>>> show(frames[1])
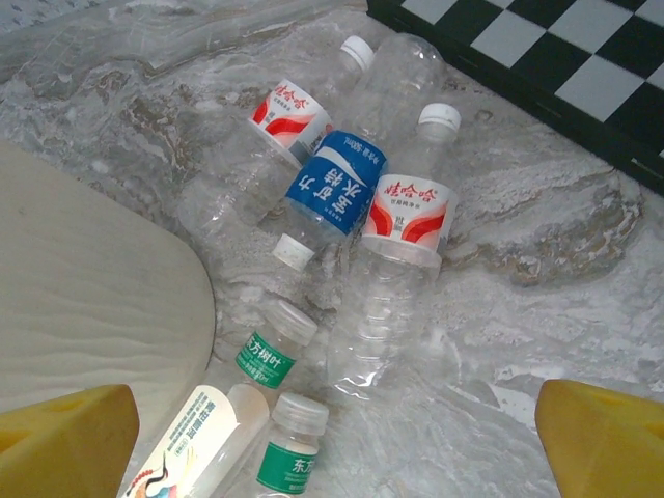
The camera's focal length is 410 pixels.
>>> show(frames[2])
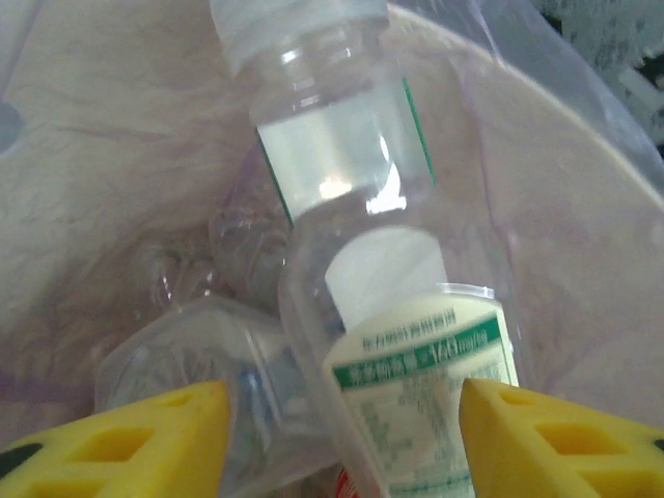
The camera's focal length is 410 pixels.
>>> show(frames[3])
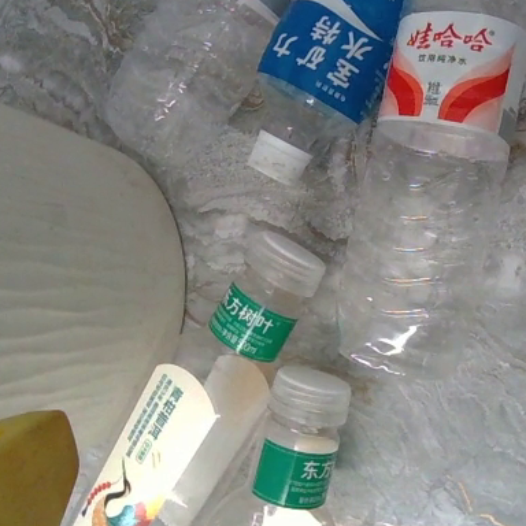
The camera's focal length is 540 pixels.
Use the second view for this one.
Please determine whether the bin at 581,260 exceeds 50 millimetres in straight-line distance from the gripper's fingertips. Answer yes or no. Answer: yes
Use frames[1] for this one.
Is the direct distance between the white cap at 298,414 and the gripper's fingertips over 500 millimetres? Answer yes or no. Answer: no
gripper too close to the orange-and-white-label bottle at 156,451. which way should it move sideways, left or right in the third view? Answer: right
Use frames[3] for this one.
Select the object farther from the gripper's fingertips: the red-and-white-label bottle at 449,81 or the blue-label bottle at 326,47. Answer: the blue-label bottle
